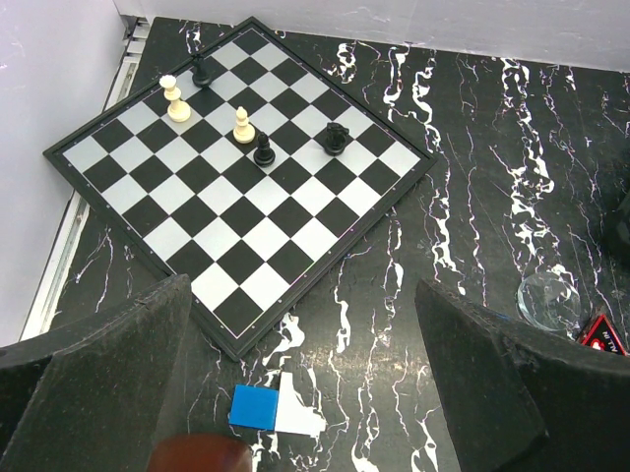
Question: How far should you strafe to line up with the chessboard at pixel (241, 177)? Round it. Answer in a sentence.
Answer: To be in line with the chessboard at pixel (241, 177), the fingertips should slide 3 inches left.

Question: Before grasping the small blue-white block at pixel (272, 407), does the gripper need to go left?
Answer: Yes.

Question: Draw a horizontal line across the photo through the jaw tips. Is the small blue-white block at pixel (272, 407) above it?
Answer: No.

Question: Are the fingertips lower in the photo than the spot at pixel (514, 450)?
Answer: No.

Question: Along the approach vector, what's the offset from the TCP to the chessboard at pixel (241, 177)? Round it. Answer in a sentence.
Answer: The remaining forward travel before the fingers are even with the chessboard at pixel (241, 177) is 10 inches.

